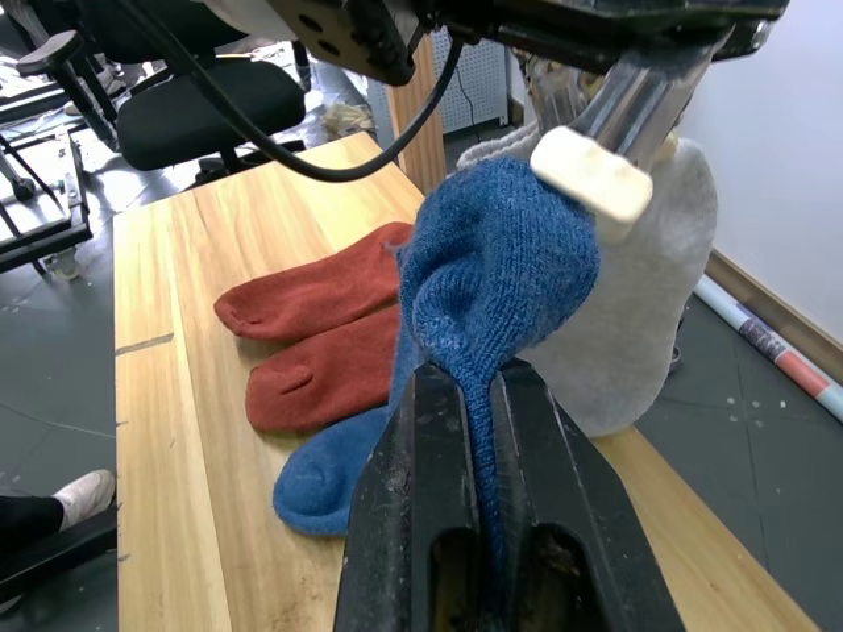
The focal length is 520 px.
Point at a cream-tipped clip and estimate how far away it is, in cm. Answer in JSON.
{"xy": [593, 173], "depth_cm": 10.2}
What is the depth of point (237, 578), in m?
0.252
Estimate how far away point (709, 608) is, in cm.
23.5
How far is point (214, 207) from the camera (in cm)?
52.2
